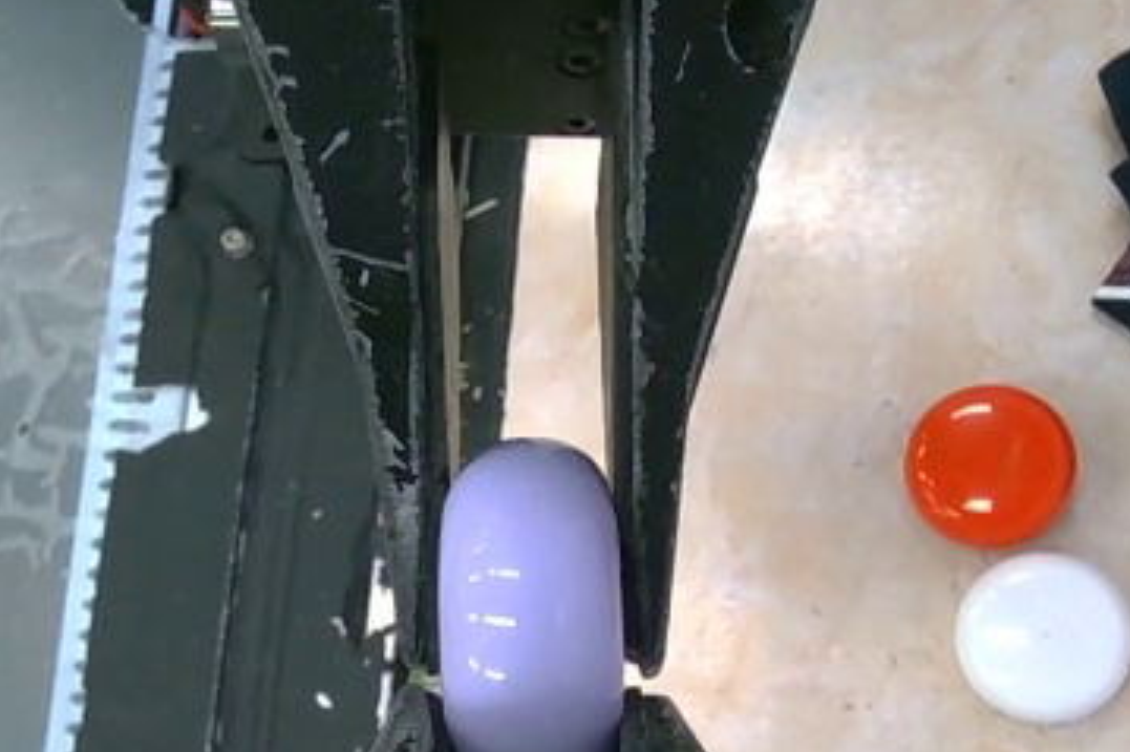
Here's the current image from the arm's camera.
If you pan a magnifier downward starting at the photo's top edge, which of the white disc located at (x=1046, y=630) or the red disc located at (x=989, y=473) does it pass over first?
the red disc
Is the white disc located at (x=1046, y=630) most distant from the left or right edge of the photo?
left
